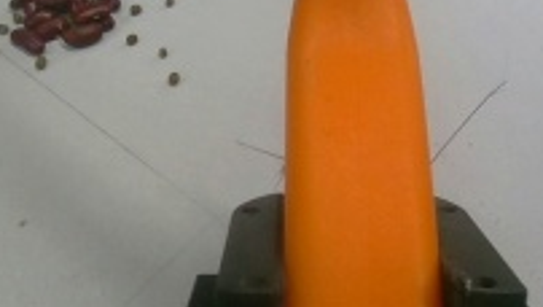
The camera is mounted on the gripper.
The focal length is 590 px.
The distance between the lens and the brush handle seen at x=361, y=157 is 9.4cm.
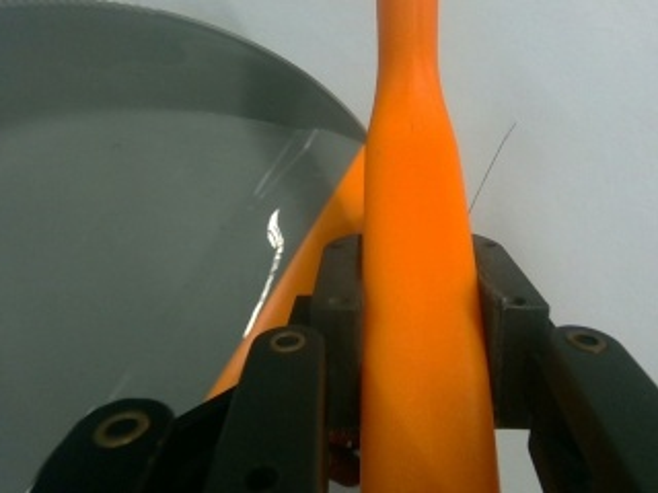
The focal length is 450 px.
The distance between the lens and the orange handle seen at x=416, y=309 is 8.3cm.
